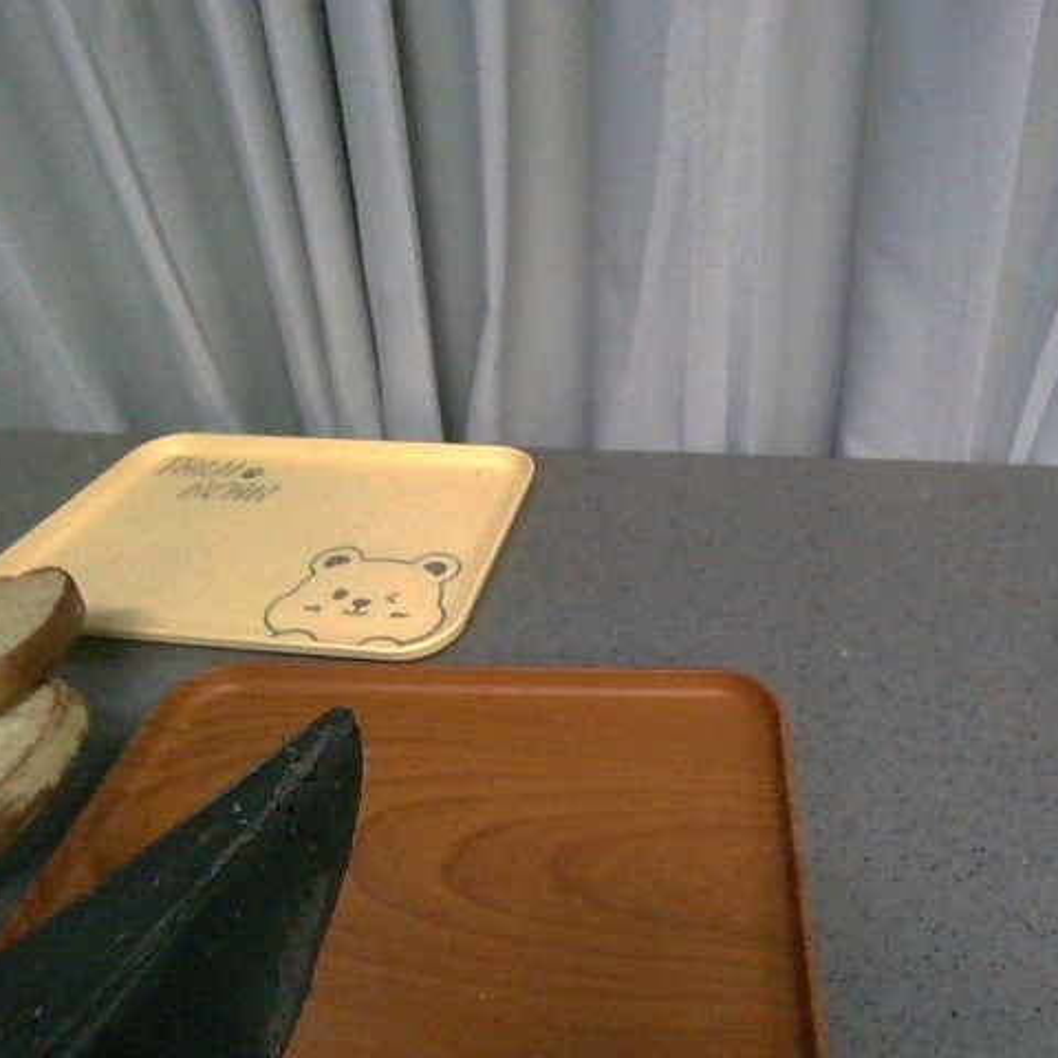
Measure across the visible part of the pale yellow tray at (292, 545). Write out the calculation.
True size ~ 30.8 cm
Opposite edges: (27, 533), (496, 554)
Size in the image = sqrt((496 - 27)**2 + (554 - 533)**2) = 469 px
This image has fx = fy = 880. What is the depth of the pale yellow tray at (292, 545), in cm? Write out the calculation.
Distance from the camera = focal length * true size / size in the image = 880 * 30.8 / 469 = 57.8 cm
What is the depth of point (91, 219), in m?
0.62
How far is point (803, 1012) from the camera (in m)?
0.31
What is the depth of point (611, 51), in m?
0.52
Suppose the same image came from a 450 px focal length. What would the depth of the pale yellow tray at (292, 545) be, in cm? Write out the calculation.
Distance from the camera = focal length * true size / size in the image = 450 * 30.8 / 469 = 29.6 cm
